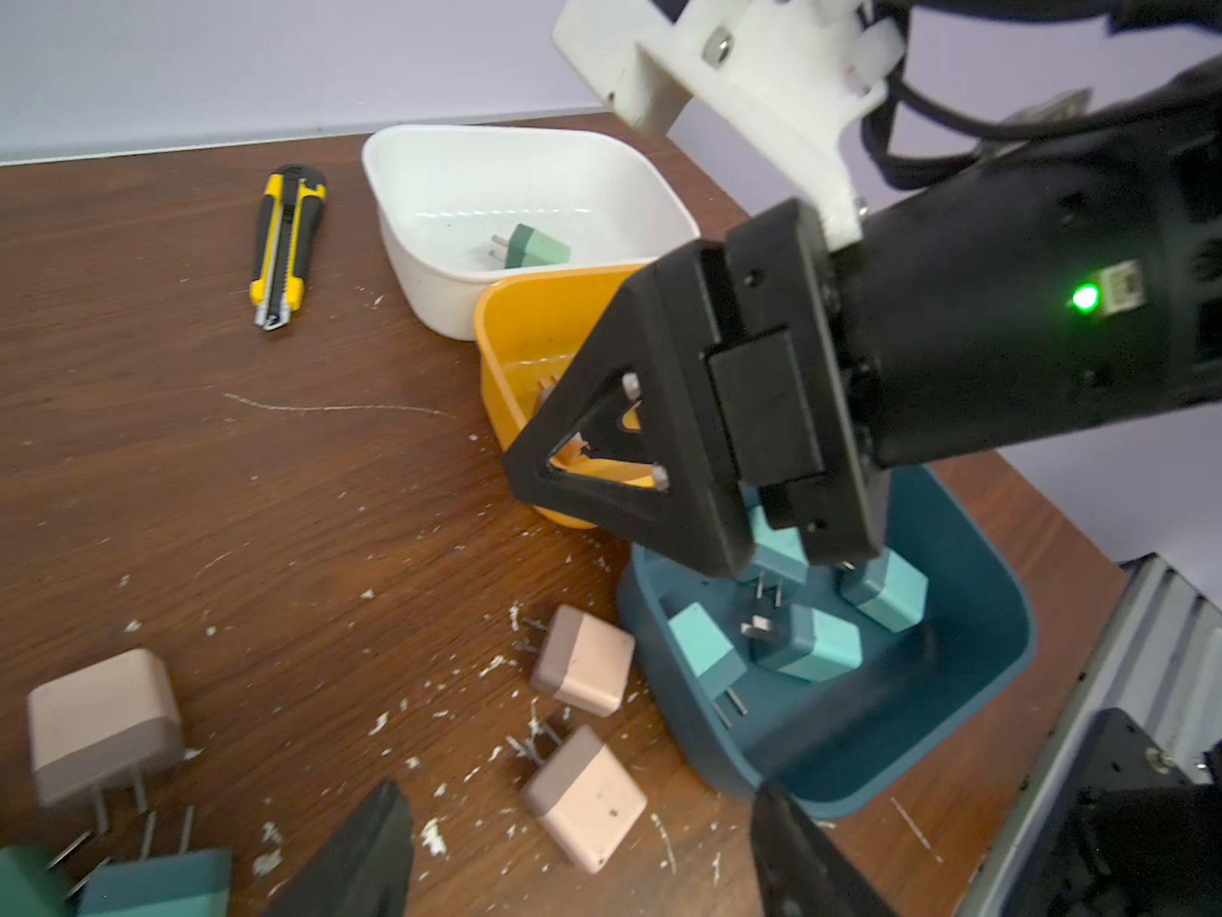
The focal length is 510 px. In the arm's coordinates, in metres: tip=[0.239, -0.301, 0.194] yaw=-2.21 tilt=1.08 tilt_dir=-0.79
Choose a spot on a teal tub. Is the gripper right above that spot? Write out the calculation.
Teal tub: pixel (829, 762)
Going straight down, the gripper lands at: (473, 840)
Error right in the picture ≈ 0.183 m
Error up in the picture ≈ 0.034 m
Picture right, in the arm's axes = (cos(yaw), sin(yaw)) = (cos(-2.21), sin(-2.21)) = (-0.597, -0.803)
Picture up, in the arm's axes = (-sin(yaw), cos(yaw)) = (0.803, -0.597)
Move = error right × picture right + error up × picture up = 0.183 × (-0.597, -0.803) + 0.034 × (0.803, -0.597) = (-0.082, -0.167) m
Target = tip + move = (0.239, -0.301) + (-0.082, -0.167) = (0.157, -0.468) m
Length of the move = √((-0.082)² + (-0.167)²) = 0.186 m
Lined up (within 0.02 m)? 0.186 ≥ 0.02, so no
